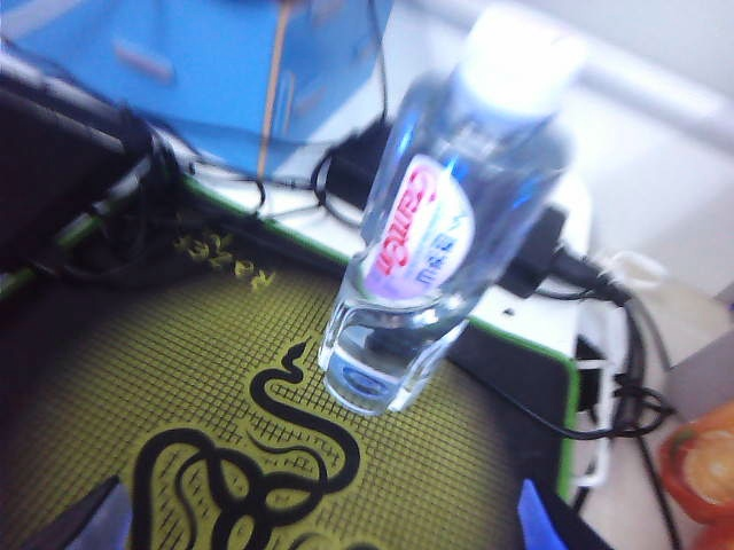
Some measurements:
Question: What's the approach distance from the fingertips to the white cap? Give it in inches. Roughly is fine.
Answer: 4

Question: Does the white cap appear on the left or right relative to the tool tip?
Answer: right

